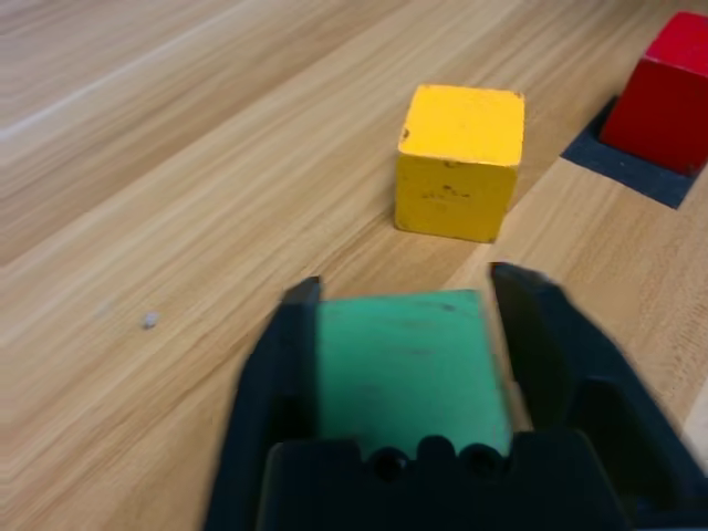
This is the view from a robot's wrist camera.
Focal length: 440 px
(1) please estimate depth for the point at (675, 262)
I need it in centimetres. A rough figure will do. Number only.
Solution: 16
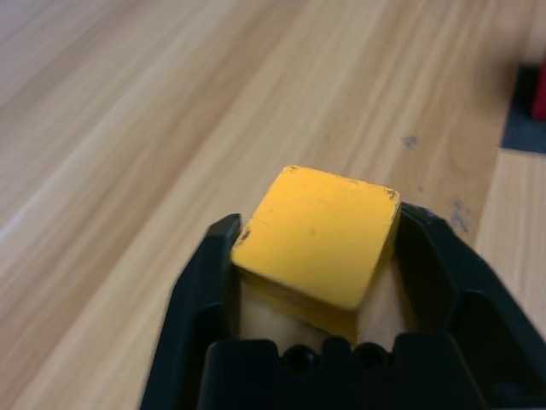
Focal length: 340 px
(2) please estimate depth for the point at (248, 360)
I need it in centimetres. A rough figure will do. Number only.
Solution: 6
